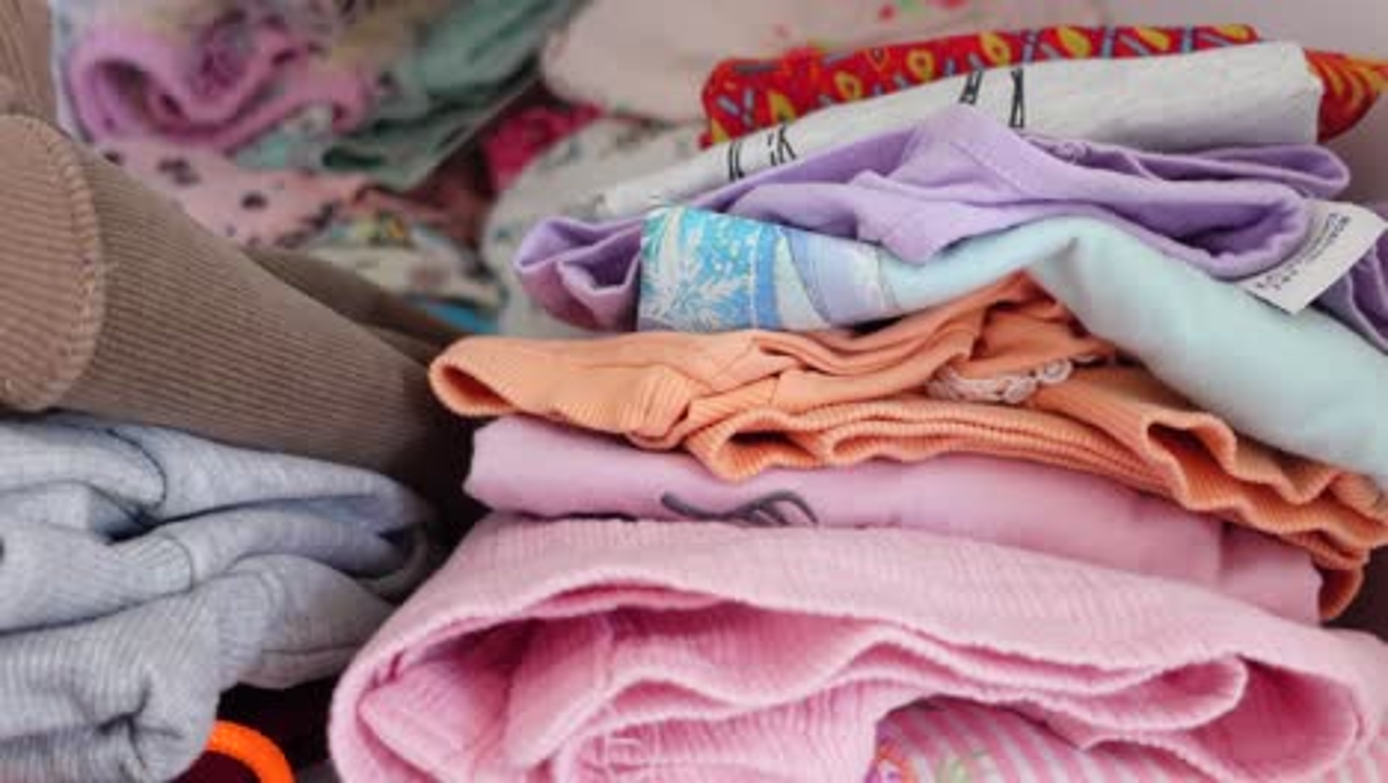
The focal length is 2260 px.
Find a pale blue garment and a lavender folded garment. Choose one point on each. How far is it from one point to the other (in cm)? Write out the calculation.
Pale blue garment: at (787, 277), depth ~ 61.9 cm
Lavender folded garment: at (894, 505), depth ~ 61.2 cm
Gap in the image plane ~ 6.8 cm
Depth gap = 61.9 - 61.2 = 0.7 cm
Total distance = sqrt(gap in the image plane**2 + depth gap**2) = sqrt(6.8**2 + 0.7**2) = 6.8 cm
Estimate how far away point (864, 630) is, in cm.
54.6
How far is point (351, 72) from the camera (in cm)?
86.1
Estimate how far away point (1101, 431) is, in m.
0.611
